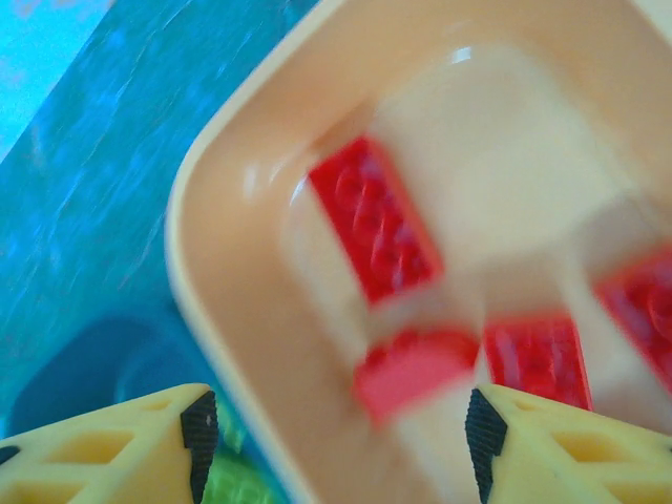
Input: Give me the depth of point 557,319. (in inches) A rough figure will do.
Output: 6
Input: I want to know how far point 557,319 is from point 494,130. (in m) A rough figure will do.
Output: 0.08
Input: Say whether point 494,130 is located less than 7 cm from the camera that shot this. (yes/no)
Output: no
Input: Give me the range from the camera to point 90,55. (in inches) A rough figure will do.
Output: 10
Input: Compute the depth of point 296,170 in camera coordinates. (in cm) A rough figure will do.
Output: 18
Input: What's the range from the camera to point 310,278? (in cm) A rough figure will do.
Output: 20
